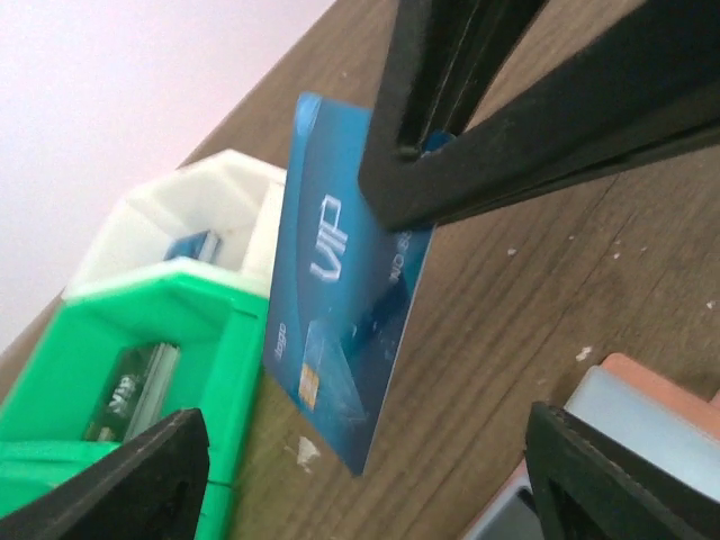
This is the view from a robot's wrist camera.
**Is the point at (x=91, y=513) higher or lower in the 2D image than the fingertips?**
In the 2D image, the point at (x=91, y=513) appears lower than the fingertips.

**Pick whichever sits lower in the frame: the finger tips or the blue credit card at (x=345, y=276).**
In the frame, the finger tips appear lower than the blue credit card at (x=345, y=276).

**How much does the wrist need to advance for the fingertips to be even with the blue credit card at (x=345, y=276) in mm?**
Close to 22 mm.

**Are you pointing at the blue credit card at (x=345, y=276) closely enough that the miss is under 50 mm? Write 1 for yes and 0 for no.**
1

